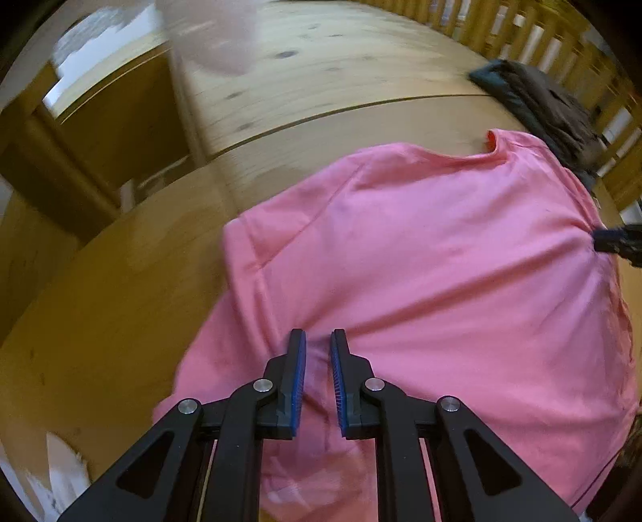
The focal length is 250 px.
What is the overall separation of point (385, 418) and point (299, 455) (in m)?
0.07

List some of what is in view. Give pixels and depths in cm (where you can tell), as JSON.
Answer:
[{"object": "pink T-shirt", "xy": [441, 261], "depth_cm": 12.9}, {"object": "wooden railing", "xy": [542, 44]}]

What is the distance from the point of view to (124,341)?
0.381 feet

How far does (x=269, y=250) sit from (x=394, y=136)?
13.6 centimetres

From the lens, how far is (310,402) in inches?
4.15

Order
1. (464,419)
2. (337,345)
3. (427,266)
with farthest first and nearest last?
(427,266) → (337,345) → (464,419)

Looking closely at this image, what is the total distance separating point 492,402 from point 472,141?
222 millimetres

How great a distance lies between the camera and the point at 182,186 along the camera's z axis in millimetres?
151

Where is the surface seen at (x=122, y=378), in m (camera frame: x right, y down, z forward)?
(-0.122, 0.067, 0.109)

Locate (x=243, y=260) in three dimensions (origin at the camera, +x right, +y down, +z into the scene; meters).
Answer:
(-0.038, -0.006, 0.124)

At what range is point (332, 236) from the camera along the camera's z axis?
13.1cm

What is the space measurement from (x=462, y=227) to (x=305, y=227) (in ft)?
0.33

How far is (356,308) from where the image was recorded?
0.391 ft

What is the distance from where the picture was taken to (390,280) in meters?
0.12

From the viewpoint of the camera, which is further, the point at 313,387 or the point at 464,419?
the point at 313,387

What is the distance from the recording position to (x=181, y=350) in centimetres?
11.7

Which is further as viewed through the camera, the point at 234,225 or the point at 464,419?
the point at 234,225

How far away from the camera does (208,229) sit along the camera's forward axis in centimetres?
14.0
